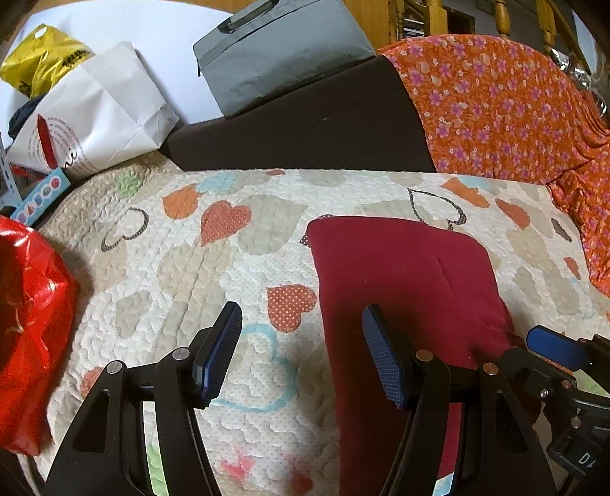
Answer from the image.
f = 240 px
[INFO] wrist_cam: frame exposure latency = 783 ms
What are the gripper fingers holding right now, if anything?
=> nothing, they're open
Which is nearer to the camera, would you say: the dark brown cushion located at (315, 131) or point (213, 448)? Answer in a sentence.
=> In the comparison between the dark brown cushion located at (315, 131) and point (213, 448), the closer to the camera is point (213, 448).
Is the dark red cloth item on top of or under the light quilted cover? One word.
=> on
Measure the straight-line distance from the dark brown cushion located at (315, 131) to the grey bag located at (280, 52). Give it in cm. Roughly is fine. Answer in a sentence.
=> The estimated distance from the grey bag located at (280, 52) to the dark brown cushion located at (315, 131) is 19 centimeters.
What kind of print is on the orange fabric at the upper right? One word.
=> floral
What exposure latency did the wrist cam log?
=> 783 ms
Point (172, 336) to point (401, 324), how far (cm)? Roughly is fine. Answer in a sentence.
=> Measured point to point, point (172, 336) and point (401, 324) are 24 centimeters apart.
